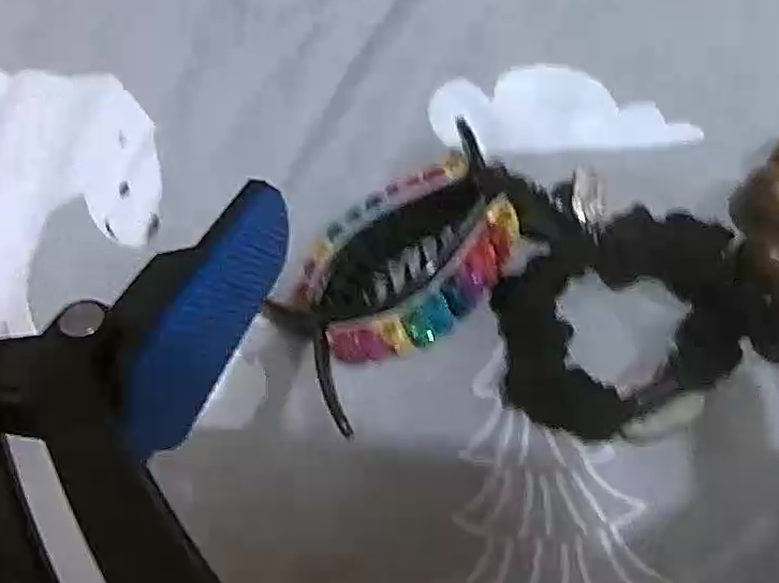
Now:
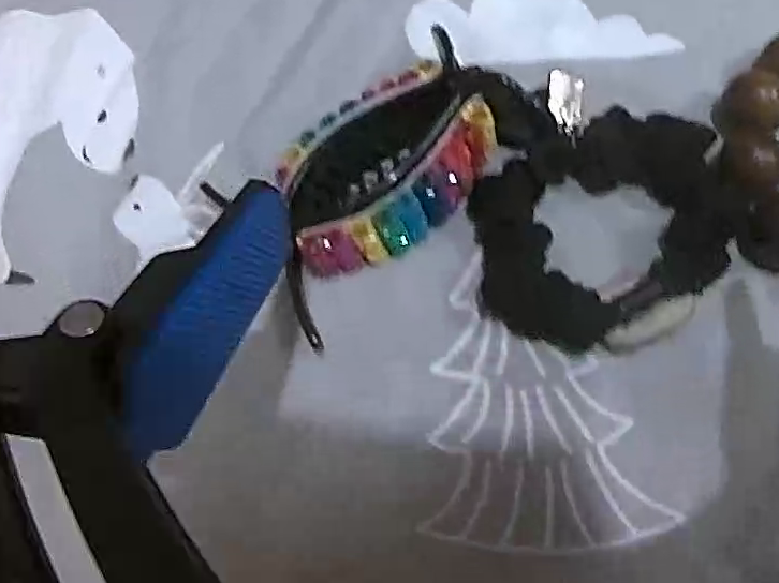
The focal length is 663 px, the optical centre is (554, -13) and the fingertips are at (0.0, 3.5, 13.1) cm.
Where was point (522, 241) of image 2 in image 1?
[544, 332]
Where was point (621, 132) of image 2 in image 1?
[642, 232]
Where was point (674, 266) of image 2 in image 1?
[690, 361]
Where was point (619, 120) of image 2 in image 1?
[640, 220]
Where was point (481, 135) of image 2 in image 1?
[506, 235]
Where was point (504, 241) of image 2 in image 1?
[527, 333]
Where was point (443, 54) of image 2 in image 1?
[468, 150]
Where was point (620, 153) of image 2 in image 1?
[640, 250]
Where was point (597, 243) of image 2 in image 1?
[616, 337]
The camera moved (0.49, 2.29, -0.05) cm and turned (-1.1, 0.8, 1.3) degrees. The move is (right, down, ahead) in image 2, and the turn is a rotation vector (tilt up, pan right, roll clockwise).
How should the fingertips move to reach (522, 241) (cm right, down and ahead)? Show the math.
Same point in image 1: (544, 332)
Lens distortion: too large to triangulate
Depth by eye ≈ 14.3 cm
Right of the camera ≈ -0.7 cm
Down from the camera ≈ 5.8 cm
From the fingertips = (right, down, depth) - fingertips = (-0.7, 5.8, 14.3) - (0.0, 3.5, 13.1) = (-0.7, 2.3, 1.2) cm
Would the fingertips close on that exact spot? no
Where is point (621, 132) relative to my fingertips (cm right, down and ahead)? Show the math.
Same point in image 1: (642, 232)
Lens distortion: too large to triangulate
Depth by eye ≈ 16.4 cm
Right of the camera = (x - centre x) · depth / focal length = (621 - 554) · 16.4 / 663 = 1.7 cm
Down from the camera = (y - centre y) · depth / focal length = (132 - (-13)) · 16.4 / 663 = 3.6 cm
From the fingertips = (right, down, depth) - fingertips = (1.7, 3.6, 16.4) - (0.0, 3.5, 13.1) = (1.7, 0.1, 3.3) cm
Would the fingertips close on that exact spot? no
